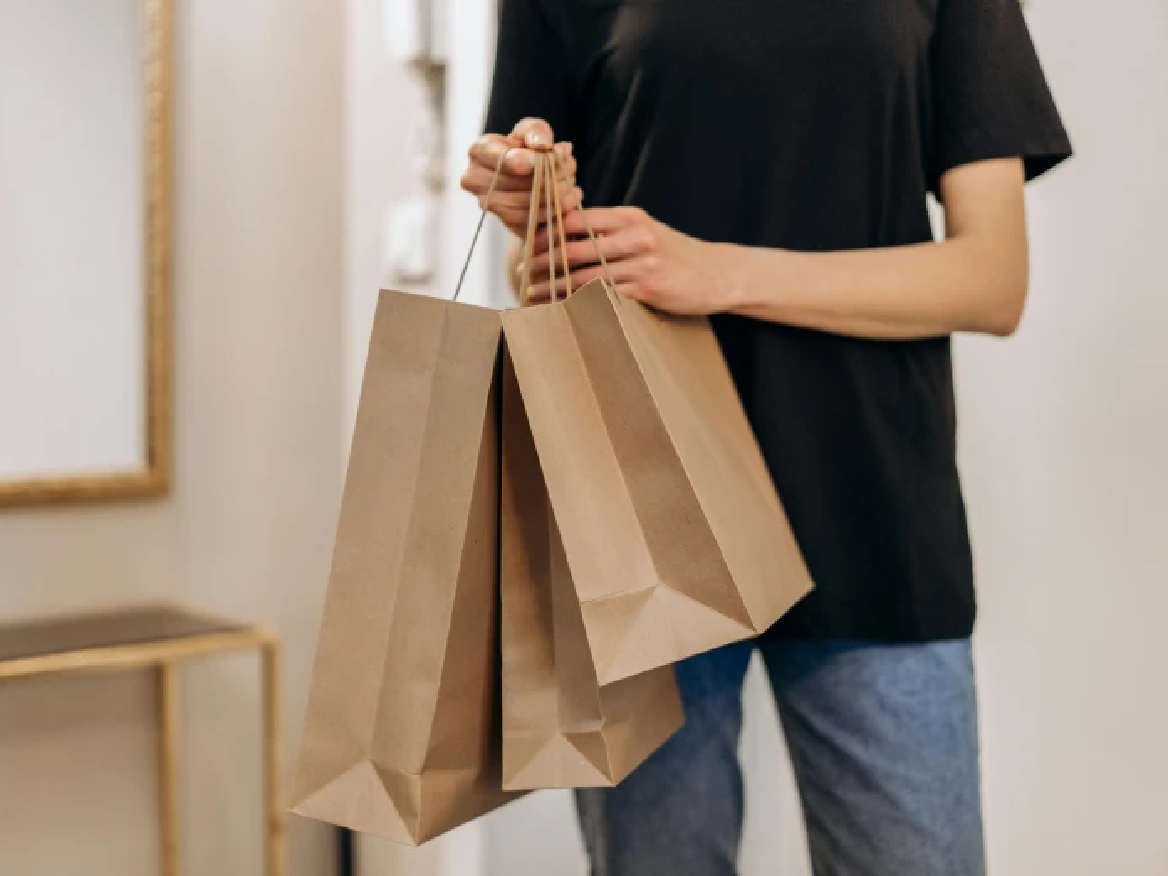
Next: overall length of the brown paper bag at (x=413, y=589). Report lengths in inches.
About 13.8 in.
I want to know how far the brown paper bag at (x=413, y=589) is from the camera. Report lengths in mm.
I'd say 852 mm.
